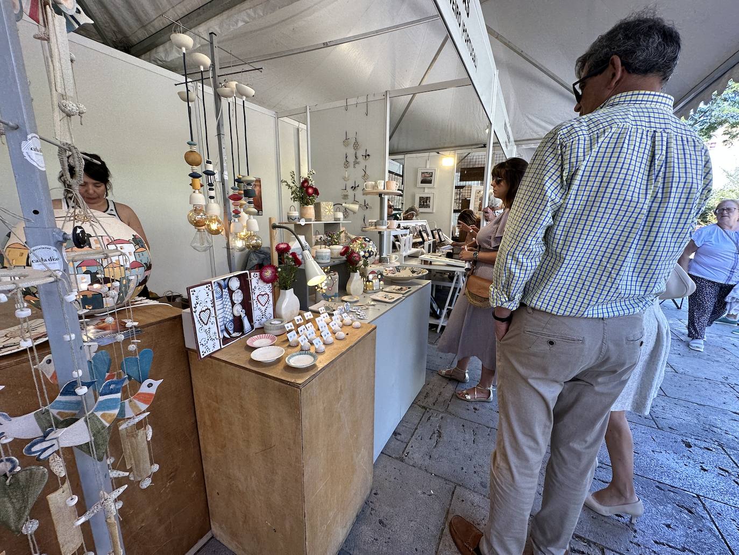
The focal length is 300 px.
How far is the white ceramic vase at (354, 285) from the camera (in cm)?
187.1
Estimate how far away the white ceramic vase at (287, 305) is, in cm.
131.2
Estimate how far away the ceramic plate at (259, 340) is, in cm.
111.6
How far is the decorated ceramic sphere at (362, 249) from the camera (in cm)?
193.7
